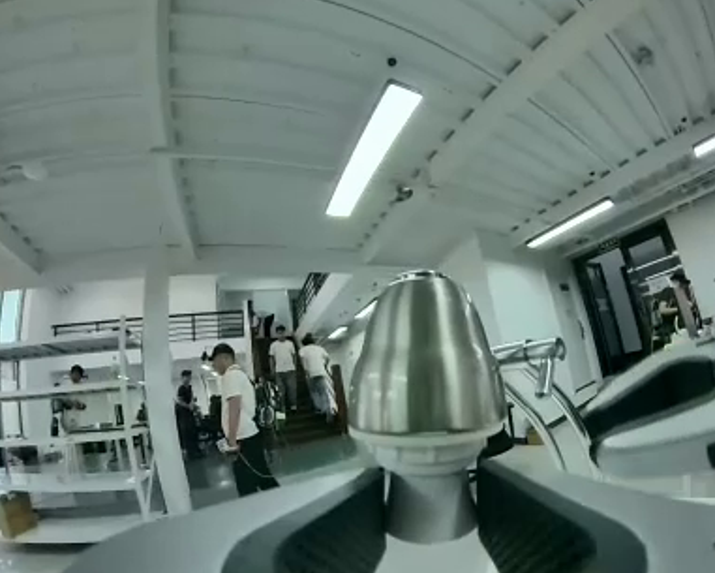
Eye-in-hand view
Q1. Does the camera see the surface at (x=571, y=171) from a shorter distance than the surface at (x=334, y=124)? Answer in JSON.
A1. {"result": false}

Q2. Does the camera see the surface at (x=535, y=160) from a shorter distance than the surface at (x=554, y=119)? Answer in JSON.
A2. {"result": false}

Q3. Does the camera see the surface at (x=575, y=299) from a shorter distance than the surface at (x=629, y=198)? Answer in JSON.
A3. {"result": false}

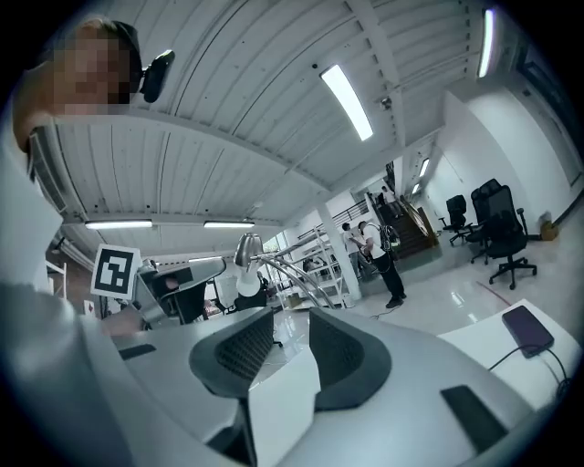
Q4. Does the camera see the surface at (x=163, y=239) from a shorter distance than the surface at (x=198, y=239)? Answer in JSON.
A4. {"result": true}

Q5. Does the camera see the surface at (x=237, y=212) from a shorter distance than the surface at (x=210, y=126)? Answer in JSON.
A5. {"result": false}

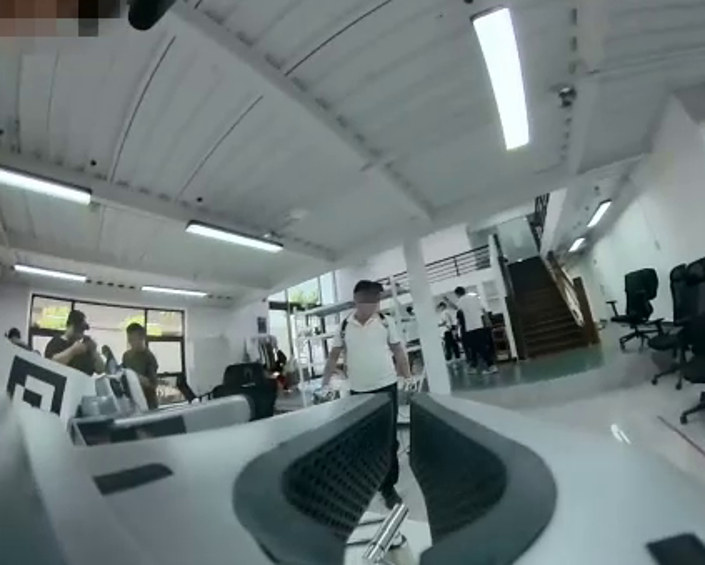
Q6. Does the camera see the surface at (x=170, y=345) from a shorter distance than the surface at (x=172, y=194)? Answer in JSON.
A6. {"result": false}

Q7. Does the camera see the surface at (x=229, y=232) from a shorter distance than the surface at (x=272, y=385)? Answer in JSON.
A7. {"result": false}

